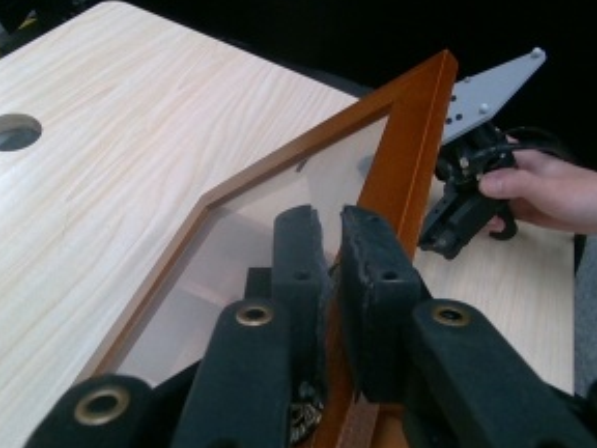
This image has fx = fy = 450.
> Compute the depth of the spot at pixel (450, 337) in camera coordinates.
roughly 6.8 centimeters
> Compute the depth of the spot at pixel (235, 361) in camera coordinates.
roughly 6.2 centimeters
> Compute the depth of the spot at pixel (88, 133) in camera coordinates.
roughly 41.1 centimeters
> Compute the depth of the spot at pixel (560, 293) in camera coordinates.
roughly 41.9 centimeters
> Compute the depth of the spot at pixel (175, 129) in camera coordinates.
roughly 43.8 centimeters
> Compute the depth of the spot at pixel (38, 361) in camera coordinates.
roughly 28.4 centimeters
